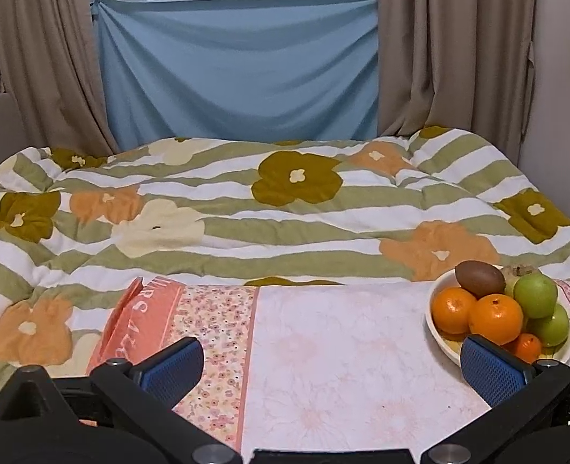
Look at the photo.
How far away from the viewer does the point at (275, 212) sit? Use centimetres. The z-distance from the camera to the point at (275, 212) is 103.2 cm.
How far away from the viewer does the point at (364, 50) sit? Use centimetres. The z-distance from the camera to the point at (364, 50) is 147.1 cm.
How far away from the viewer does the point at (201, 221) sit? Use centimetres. The z-distance from the camera to the point at (201, 221) is 100.1 cm.
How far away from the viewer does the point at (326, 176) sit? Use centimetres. The z-distance from the camera to the point at (326, 176) is 109.3 cm.
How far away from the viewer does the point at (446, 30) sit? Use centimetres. The z-distance from the camera to the point at (446, 30) is 116.5 cm.
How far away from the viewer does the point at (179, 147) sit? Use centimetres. The z-distance from the camera to the point at (179, 147) is 136.5 cm.
